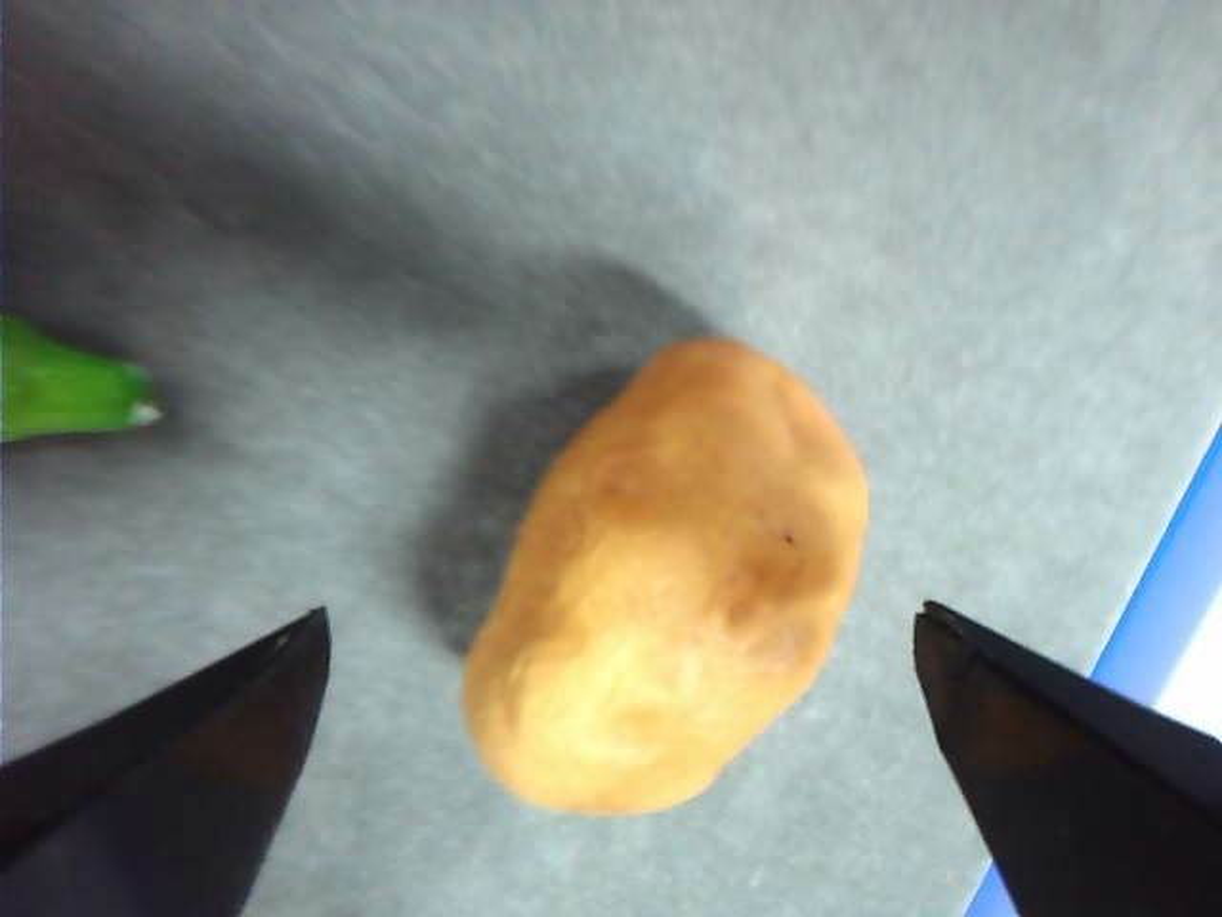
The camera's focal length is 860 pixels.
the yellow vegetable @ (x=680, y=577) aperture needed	2.3 in
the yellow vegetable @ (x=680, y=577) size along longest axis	3.5 in
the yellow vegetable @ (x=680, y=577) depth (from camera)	5.6 in
